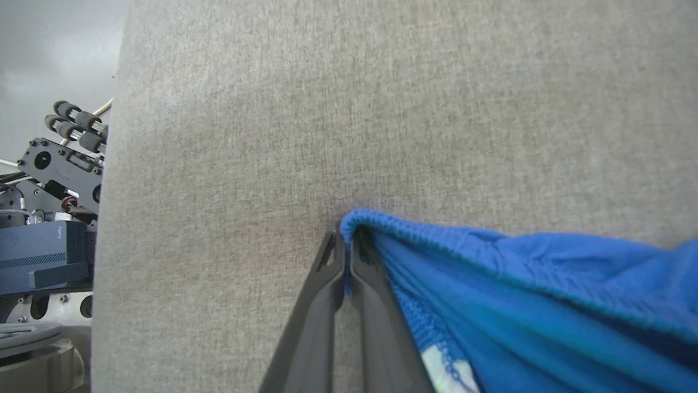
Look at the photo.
Is it the point at [471, 310] or the point at [177, 309] that's farther from the camera?
The point at [177, 309].
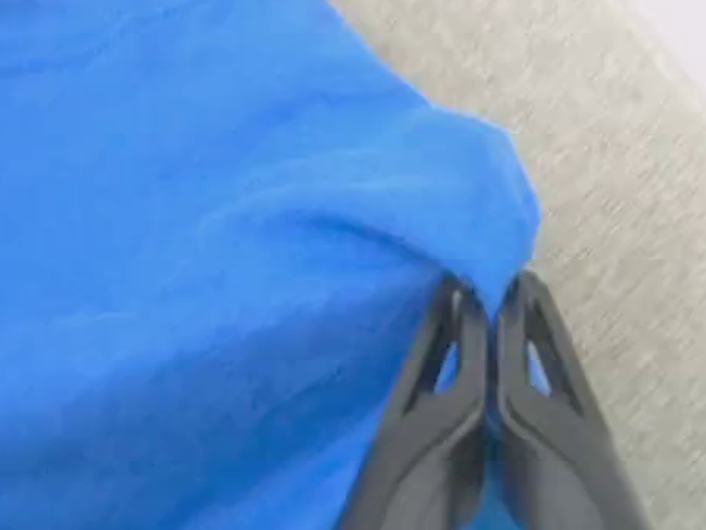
Is it the point at [65, 279] or the point at [540, 118] that's farther from the camera?
The point at [540, 118].
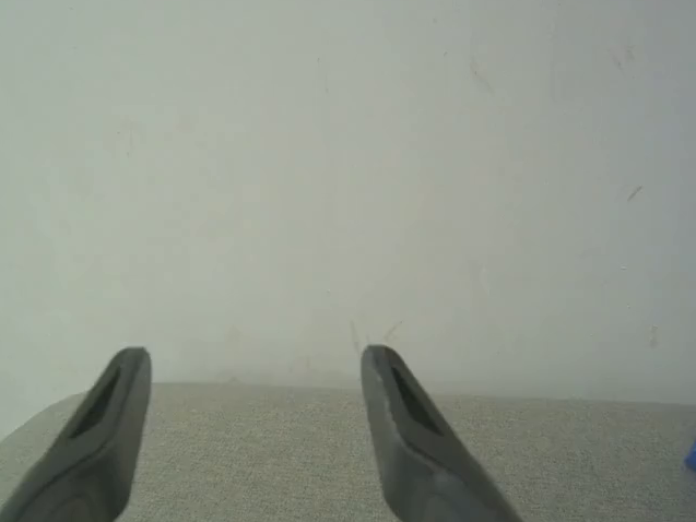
Is it the point at [310, 379] or the point at [287, 55] that's farther from the camera?
The point at [310, 379].
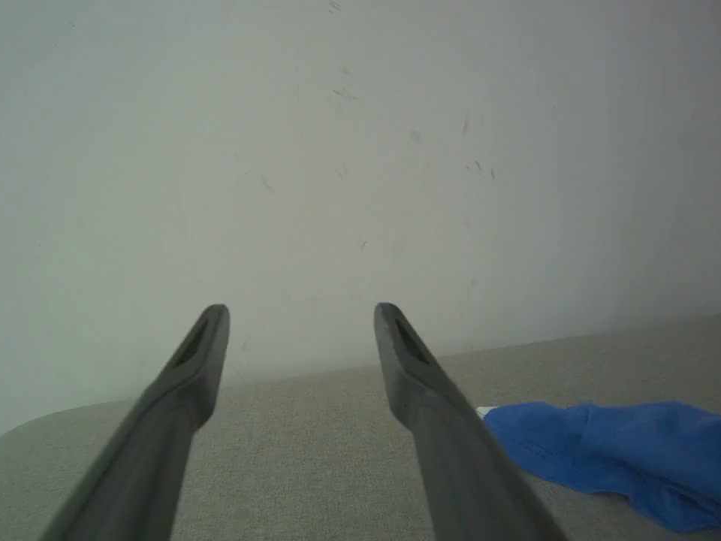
Is it the point at [593, 184] or the point at [227, 49] that's farther from the camera?
The point at [593, 184].
